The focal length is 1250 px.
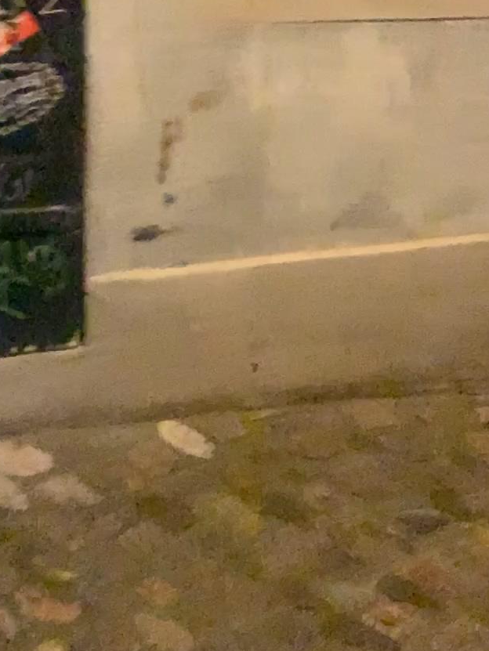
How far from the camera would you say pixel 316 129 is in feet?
7.51

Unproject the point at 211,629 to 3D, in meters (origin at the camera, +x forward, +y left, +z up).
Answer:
(1.88, 0.05, -0.45)

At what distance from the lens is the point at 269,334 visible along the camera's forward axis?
241 centimetres

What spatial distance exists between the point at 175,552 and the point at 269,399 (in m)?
0.51

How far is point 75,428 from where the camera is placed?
90.5 inches

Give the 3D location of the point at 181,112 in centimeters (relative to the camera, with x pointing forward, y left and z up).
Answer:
(217, 11, 37)

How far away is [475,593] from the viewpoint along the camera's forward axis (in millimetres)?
2013

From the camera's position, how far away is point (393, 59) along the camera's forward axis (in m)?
2.29

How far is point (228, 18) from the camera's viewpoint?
214 centimetres

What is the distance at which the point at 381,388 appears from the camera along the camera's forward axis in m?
2.55

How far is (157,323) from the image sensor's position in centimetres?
231

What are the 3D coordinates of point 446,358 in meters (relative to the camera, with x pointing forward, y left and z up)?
(2.59, -0.41, -0.07)

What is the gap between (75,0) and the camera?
2029mm
